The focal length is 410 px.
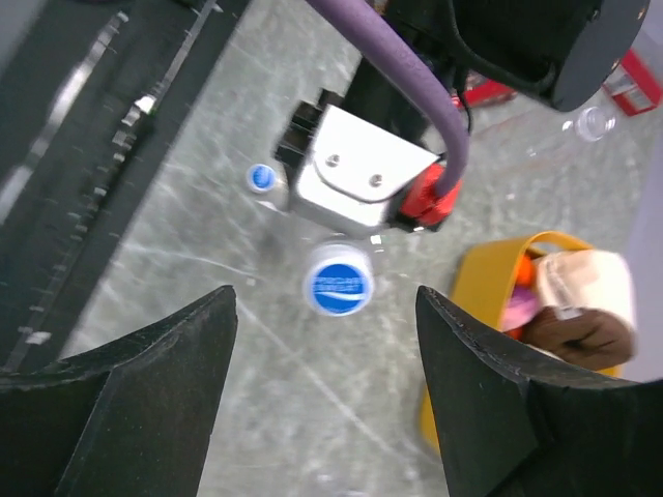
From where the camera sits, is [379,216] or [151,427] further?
[379,216]

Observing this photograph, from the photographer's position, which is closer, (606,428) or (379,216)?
(606,428)

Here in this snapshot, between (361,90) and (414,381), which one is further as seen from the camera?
(414,381)

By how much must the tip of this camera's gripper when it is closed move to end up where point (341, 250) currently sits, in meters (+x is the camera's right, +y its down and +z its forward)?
(0.006, -0.017, 0.029)

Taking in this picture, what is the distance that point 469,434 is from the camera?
8.5 cm

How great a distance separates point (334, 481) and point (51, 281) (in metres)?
0.38

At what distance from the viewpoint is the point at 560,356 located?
0.49m

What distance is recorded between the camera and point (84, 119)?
38.8 centimetres

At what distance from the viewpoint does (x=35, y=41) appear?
0.37 metres

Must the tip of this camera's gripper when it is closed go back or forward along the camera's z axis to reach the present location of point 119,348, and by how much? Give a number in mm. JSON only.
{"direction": "back", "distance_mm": 61}

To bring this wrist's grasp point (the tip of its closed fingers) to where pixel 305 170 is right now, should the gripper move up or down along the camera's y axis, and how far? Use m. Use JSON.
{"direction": "up", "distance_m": 0.050}

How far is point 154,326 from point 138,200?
0.35 meters

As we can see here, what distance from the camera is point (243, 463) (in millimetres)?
444

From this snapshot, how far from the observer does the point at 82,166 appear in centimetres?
38.7

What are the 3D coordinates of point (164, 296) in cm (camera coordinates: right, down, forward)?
(-17.9, 5.2, 41.5)

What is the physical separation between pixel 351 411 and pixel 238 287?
0.680ft

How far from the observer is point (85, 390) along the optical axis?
62 mm

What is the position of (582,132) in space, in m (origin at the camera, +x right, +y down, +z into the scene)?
(0.232, -0.109, 0.385)

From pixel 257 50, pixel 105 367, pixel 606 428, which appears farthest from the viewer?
pixel 257 50

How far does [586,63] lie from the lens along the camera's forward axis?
169mm

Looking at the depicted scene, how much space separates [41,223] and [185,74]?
0.670ft

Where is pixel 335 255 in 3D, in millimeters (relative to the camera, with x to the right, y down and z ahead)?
(-2, 4, 175)

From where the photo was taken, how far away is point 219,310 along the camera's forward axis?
4.97 inches

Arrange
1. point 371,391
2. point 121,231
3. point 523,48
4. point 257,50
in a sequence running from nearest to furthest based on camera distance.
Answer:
point 523,48 → point 121,231 → point 257,50 → point 371,391

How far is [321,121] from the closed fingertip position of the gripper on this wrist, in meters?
0.07

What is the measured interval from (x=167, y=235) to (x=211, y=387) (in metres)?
0.33

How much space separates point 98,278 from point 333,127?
0.33 metres
